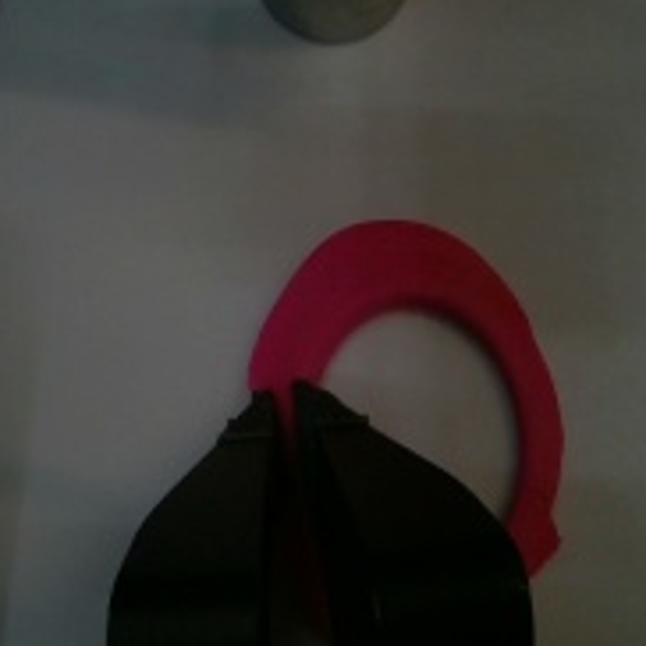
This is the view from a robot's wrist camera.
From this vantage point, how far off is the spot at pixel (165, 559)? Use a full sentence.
The camera sees the spot at pixel (165, 559) at a depth of 3.0 in.
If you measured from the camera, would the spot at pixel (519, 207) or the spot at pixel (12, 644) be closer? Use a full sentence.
Of the spot at pixel (519, 207) and the spot at pixel (12, 644), nearest the camera position is the spot at pixel (12, 644).
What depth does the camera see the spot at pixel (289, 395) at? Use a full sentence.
The range from the camera to the spot at pixel (289, 395) is 5.5 in.
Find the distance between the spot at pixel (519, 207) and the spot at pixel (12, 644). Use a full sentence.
Between the spot at pixel (519, 207) and the spot at pixel (12, 644), the distance is 6.3 in.
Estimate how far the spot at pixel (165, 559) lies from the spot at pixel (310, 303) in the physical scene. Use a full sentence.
Measured point to point, the spot at pixel (310, 303) and the spot at pixel (165, 559) are 3.1 in apart.
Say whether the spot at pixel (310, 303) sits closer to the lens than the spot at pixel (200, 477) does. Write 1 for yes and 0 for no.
0
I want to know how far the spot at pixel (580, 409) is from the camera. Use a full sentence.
The z-distance from the camera to the spot at pixel (580, 409) is 5.9 in.
